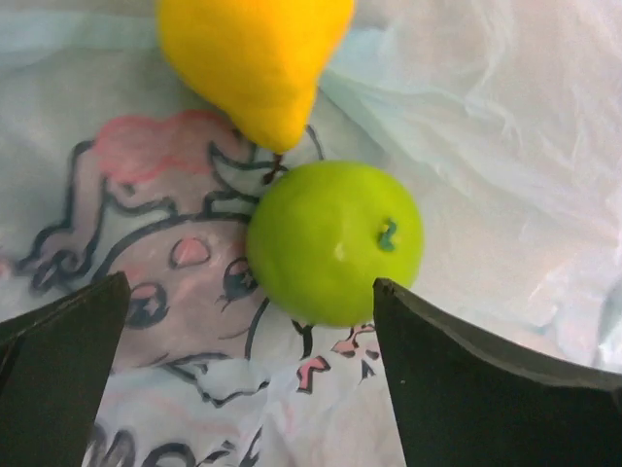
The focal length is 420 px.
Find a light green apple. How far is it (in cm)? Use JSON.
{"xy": [334, 243], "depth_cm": 17.4}
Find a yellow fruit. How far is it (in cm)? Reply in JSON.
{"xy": [257, 58], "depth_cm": 13.9}
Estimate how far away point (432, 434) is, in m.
0.095
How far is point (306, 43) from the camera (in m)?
0.140
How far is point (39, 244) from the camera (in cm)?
17.0
